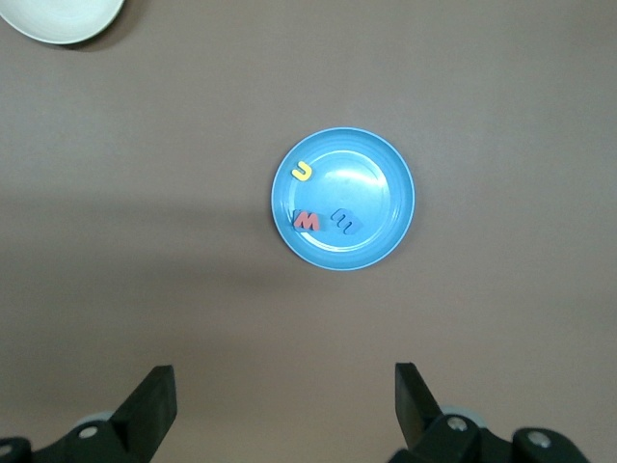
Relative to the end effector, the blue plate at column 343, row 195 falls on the right.
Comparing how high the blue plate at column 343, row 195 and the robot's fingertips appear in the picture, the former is higher.
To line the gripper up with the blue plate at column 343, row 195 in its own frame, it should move 6.1 cm to the right and 7.0 cm up.
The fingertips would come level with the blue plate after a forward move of 37.6 cm.
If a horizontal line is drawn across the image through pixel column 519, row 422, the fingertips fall above it.
